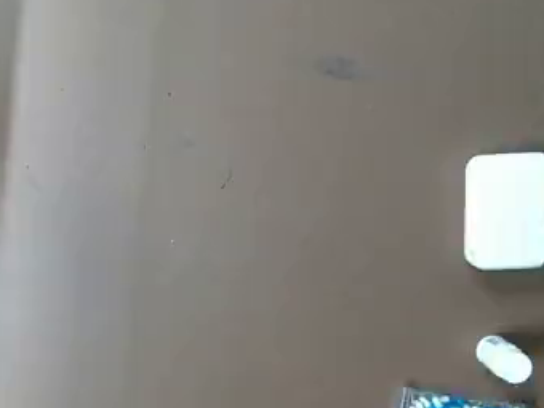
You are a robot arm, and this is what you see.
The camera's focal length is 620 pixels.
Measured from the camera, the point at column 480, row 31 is 0.614 m away.
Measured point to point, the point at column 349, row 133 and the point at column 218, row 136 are 0.126 m apart.
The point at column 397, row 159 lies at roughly 0.617 m from the camera.
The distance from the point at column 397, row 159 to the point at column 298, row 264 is 0.140 m.
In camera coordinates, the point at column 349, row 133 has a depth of 0.611 m.
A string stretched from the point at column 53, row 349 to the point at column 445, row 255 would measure 0.405 m.
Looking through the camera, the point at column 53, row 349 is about 0.604 m away.
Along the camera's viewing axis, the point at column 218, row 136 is 0.602 m out.
